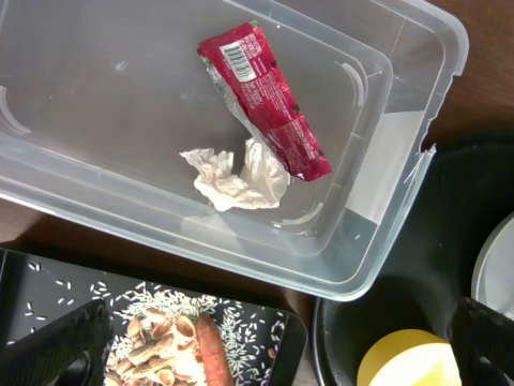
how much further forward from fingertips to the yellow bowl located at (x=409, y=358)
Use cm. 13.8 centimetres
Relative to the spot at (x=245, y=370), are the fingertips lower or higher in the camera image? Higher
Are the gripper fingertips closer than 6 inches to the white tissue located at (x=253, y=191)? Nope
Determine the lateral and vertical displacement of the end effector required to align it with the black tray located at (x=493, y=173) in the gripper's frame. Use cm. 20.3 centimetres right; 5.7 centimetres down
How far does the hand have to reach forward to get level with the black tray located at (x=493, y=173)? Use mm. 239 millimetres
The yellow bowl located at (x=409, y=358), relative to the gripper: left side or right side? Right
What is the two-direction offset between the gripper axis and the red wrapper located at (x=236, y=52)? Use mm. 37 millimetres left; 53 millimetres up
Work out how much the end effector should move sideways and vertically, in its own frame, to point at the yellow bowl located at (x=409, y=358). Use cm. 11.1 centimetres right; 19.0 centimetres down
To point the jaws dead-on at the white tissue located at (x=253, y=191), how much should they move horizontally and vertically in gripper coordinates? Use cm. 2.3 centimetres left; 4.6 centimetres down
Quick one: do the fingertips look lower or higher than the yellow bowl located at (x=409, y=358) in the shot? Higher
